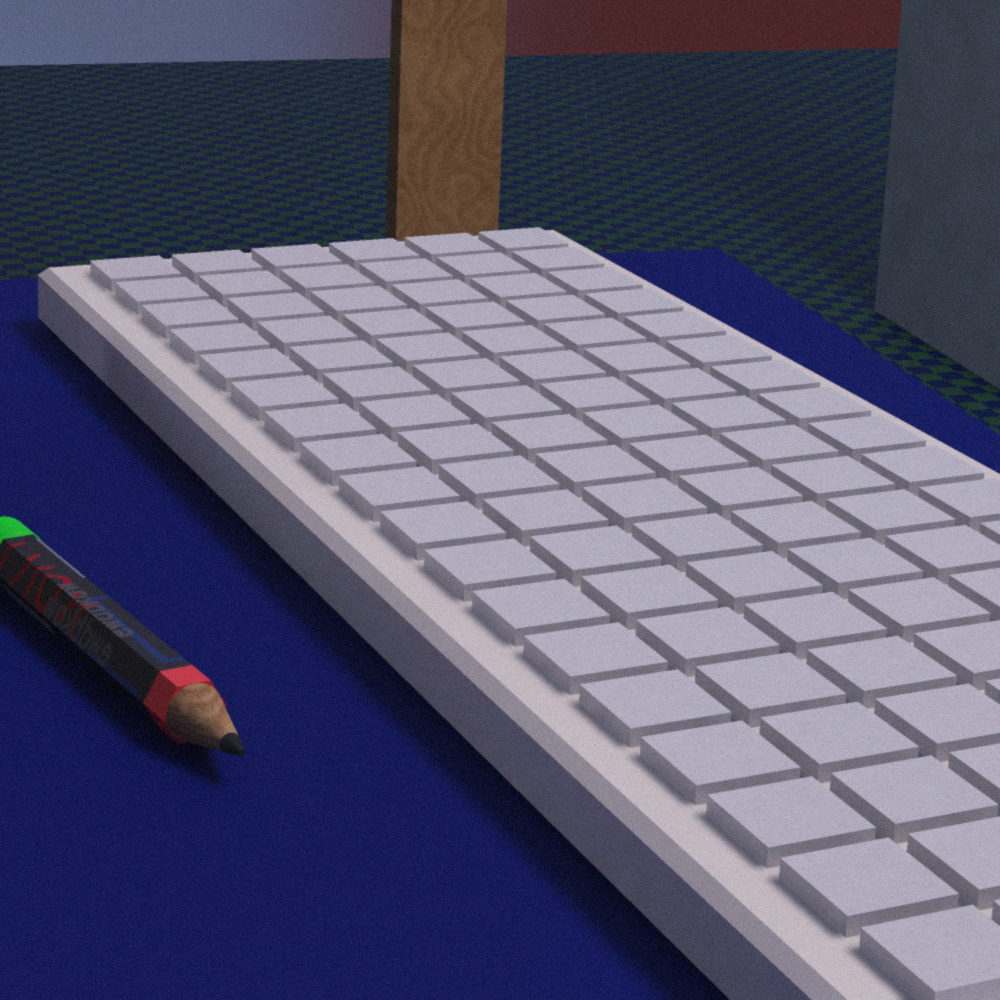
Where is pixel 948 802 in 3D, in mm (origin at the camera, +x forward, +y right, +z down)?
(350, 59, 40)

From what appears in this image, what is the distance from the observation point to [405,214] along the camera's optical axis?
2145 mm

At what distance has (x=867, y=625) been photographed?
16.01 inches

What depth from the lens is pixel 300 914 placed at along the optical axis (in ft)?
1.146

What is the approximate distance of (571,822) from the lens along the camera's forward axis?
1.202 feet

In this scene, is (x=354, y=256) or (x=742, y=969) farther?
(x=354, y=256)

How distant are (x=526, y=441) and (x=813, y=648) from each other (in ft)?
0.324

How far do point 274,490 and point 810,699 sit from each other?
12.5 cm

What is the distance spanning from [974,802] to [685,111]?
4.289 metres

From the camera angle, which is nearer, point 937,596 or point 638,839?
point 638,839

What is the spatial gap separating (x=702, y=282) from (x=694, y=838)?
1.088ft

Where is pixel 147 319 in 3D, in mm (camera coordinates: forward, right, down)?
(556, -74, -38)

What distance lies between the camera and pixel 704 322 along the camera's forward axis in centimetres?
56.3

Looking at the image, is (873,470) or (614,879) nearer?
(614,879)

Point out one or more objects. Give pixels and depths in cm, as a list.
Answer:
- pencil (114, 642): 40.9 cm

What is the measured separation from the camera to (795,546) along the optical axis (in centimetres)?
44.1

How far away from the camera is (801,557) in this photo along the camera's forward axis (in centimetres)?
43.3

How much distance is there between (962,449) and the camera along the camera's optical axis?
0.543 metres
